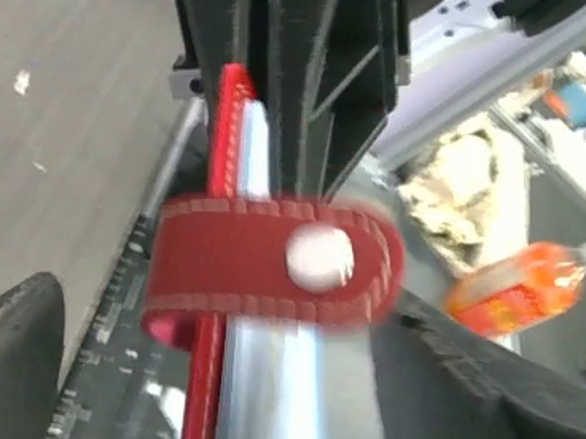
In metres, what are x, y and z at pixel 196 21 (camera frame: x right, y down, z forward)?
(-0.024, -0.049, 0.167)

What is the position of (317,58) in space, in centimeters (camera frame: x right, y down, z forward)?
(0.5, -3.9, 16.5)

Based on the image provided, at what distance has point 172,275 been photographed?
0.111m

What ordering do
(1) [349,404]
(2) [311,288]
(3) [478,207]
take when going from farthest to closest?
(3) [478,207] → (1) [349,404] → (2) [311,288]

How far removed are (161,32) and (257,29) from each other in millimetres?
666

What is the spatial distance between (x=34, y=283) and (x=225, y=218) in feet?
0.146

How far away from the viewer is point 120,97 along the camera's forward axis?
0.690m

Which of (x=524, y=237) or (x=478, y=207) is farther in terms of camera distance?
(x=524, y=237)

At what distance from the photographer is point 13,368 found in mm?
106

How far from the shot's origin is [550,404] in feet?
0.259

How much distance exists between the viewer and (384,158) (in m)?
0.997

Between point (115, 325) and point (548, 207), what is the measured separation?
1.062 meters

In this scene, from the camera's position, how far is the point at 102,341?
54.2cm

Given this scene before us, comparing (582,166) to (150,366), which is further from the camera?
(582,166)

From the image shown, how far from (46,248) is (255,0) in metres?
0.429

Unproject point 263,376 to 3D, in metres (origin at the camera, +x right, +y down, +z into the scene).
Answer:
(-0.005, 0.025, 0.110)

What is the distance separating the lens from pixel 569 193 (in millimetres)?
1516

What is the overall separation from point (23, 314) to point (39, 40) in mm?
602

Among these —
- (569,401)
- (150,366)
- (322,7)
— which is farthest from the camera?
(150,366)

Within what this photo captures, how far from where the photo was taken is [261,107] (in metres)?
0.159

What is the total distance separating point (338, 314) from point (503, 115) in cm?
141.6

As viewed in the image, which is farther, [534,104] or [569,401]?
[534,104]

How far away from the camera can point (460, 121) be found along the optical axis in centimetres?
94.1
